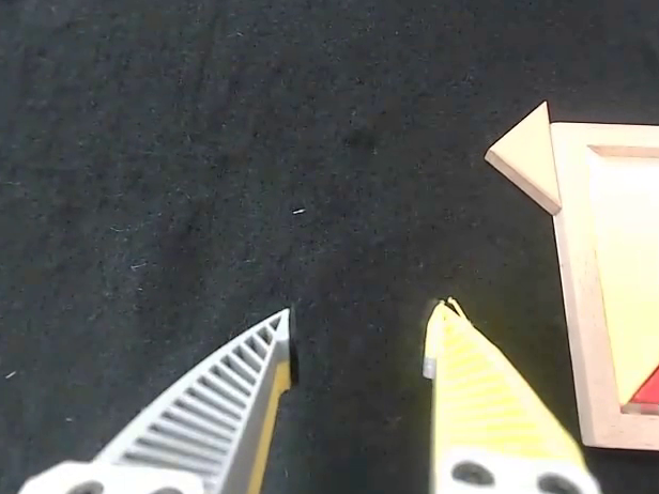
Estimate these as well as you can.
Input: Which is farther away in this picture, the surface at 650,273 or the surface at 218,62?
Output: The surface at 218,62
